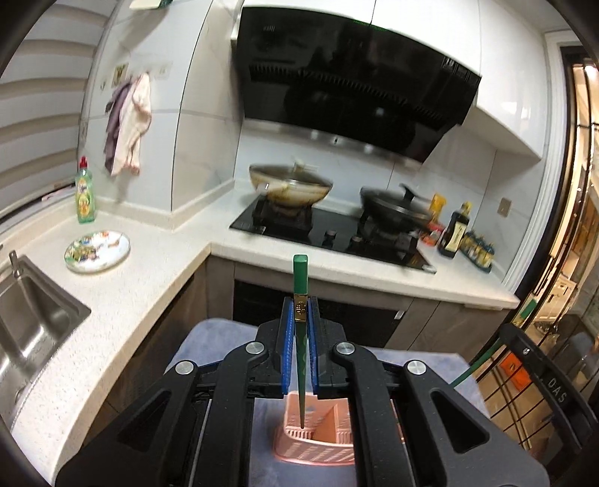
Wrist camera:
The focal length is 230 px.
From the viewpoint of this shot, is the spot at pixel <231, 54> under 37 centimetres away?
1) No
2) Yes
1
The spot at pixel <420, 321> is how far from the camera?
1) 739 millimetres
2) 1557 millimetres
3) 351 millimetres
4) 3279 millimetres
1
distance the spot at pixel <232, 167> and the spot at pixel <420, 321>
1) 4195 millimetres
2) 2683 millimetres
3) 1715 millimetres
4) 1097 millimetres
4
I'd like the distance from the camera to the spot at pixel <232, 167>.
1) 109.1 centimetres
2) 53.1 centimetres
1
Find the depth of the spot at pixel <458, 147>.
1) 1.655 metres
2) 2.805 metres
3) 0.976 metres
3
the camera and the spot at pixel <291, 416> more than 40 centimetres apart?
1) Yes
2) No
2
